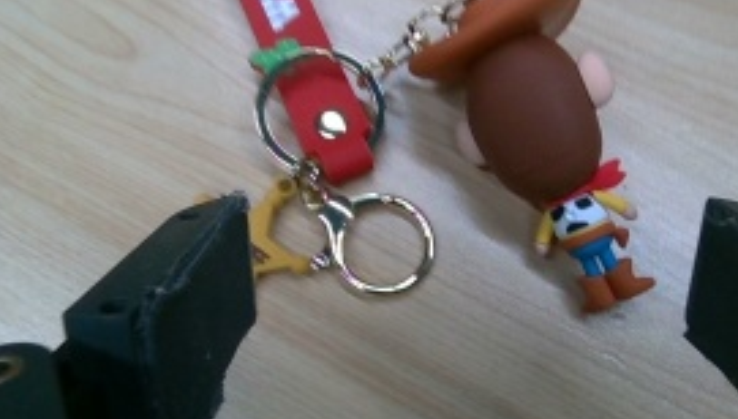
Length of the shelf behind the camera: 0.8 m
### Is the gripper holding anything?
No, the gripper doesn't appear to be holding anything.

### Which has more distance from the camera: the spot at (213, 276) or the spot at (303, 131)? Answer in JSON.
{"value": "spot at (303, 131)"}

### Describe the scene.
A keychain with a cowboy figurine, a red strap and metal rings lies on a light wood-grain surface. A yellow charm is partly hidden behind a dark gripper jaw on the left. Another dark jaw shows at the right edge.

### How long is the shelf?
The shelf is 0.8 m long.

### I'd like the distance from the camera to the red strap at (281, 17). In cm, please. Answer in JSON.
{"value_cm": 14.9}

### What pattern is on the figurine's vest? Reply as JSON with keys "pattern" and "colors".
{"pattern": "cow-print patches", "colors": ["black", "white"]}

### Say which is nearer to the lens: the spot at (584, 371) or the spot at (14, 25). Answer in JSON.
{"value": "spot at (584, 371)"}

